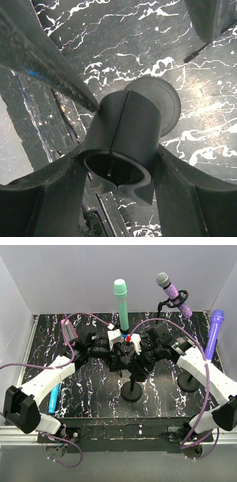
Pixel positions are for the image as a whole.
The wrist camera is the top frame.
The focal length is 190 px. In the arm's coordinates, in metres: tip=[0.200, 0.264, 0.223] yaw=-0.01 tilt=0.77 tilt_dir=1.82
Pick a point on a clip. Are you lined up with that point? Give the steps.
Clip: at (126, 123)
Going straight down, the gripper lands at: (119, 146)
Offset right in the picture ≈ 0.014 m
Offset up in the picture ≈ 0.023 m
Picture right, in the arm's axes = (cos(yaw), sin(yaw)) = (cos(-0.01), sin(-0.01)) = (1.000, -0.010)
Picture up, in the arm's axes = (-sin(yaw), cos(yaw)) = (0.010, 1.000)
Move = offset right × picture right + offset up × picture up = 0.014 × (1.000, -0.010) + 0.023 × (0.010, 1.000) = (0.014, 0.023) m
Target = tip + move = (0.200, 0.264) + (0.014, 0.023) = (0.214, 0.287) m
Length of the move = √(0.014² + 0.023²) = 0.027 m
Lined up (within 0.02 m)? 0.027 ≥ 0.02, so no
